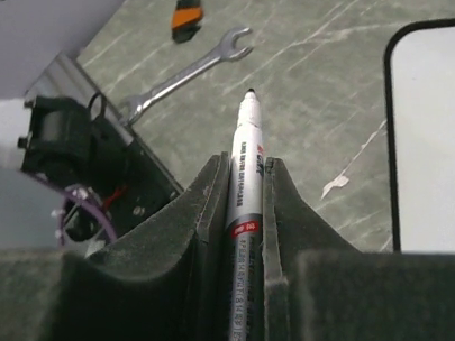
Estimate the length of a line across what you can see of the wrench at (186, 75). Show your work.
Physical size ≈ 19.2 cm
Opposite edges: (122, 118), (235, 44)
Size in the image = √((235 − 122)² + (118 − 44)²) = 135 px
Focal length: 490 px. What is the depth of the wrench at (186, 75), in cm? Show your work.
Distance = focal length × physical size / size in the image = 490 × 19.2 / 135 = 69.7 cm
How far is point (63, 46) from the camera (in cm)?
82.8
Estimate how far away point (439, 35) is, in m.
0.310
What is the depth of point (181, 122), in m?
0.632
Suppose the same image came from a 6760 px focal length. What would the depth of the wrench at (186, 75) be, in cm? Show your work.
Distance = focal length × physical size / size in the image = 6760 × 19.2 / 135 = 961.4 cm
